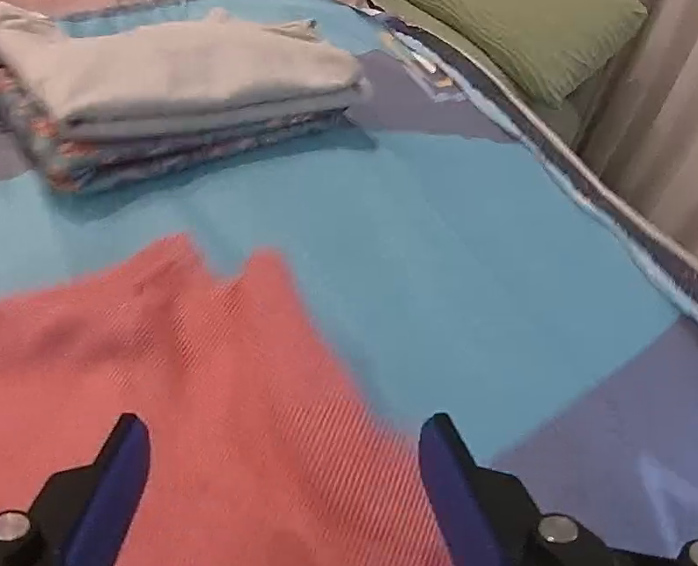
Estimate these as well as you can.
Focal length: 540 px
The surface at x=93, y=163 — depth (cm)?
25.5
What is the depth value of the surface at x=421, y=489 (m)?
0.162
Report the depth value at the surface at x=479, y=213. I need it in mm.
394
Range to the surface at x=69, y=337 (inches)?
7.2
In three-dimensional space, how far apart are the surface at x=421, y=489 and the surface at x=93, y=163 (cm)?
22.2
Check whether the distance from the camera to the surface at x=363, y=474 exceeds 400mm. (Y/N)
N
